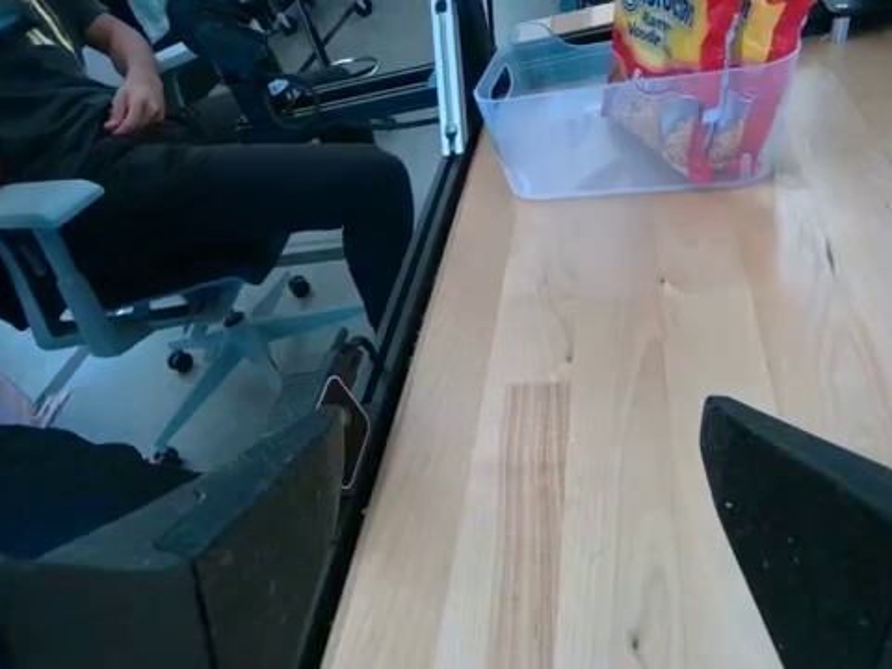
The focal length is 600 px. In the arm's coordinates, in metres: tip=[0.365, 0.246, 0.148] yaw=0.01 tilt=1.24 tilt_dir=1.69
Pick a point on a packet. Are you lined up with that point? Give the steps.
Packet: pixel (669, 30)
Where the gripper would land if lowered vertically: below the image
Offset right in the image ≈ 0.111 m
Offset up in the image ≈ 0.338 m
Image right, in the arm's axes = (cos(yaw), sin(yaw)) = (cos(0.01), sin(0.01)) = (1.000, 0.010)
Image up, in the arm's axes = (-sin(yaw), cos(yaw)) = (-0.010, 1.000)
Move = offset right × image right + offset up × image up = 0.111 × (1.000, 0.010) + 0.338 × (-0.010, 1.000) = (0.108, 0.339) m
New position = tip + move = (0.365, 0.246) + (0.108, 0.339) = (0.473, 0.585) m
Distance to move = √(0.108² + 0.339²) = 0.356 m
Lined up (within 0.02 m)? 0.356 ≥ 0.02, so no
